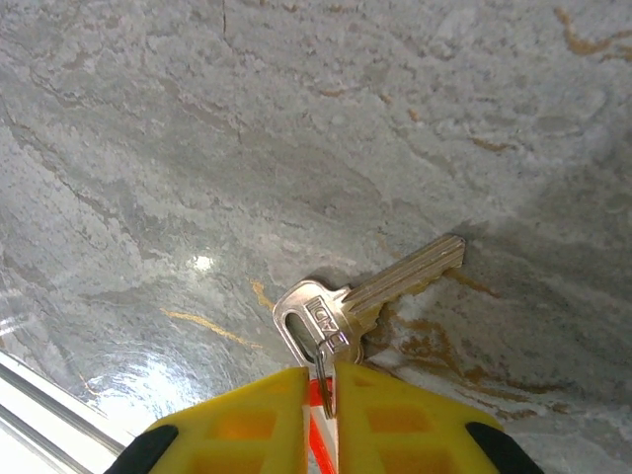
How much distance separates the camera from the key, in centimeters? Return JSON.
Answer: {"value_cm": 9.0}
Looking at this photo, what's the depth of the surface at (x=75, y=436), in centimeters? Return JSON.
Answer: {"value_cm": 17.9}
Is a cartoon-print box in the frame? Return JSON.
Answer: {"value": false}
